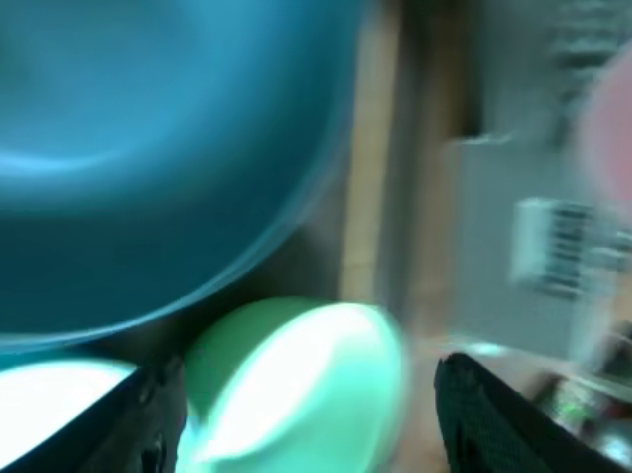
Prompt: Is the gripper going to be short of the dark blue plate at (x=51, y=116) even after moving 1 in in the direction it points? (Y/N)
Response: Y

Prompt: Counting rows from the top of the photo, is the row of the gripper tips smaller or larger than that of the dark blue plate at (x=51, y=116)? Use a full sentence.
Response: The row number is larger for the gripper tips.

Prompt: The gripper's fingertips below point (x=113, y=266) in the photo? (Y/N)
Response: Y.

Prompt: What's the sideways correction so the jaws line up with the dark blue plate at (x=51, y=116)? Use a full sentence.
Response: The left-right offset of the dark blue plate at (x=51, y=116) with respect to the end effector is 3.4 in left.

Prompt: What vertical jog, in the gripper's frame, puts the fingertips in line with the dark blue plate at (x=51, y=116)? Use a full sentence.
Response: The TCP, moving up or down in the gripper's own frame to center on the dark blue plate at (x=51, y=116), needs to go 1.1 in up.

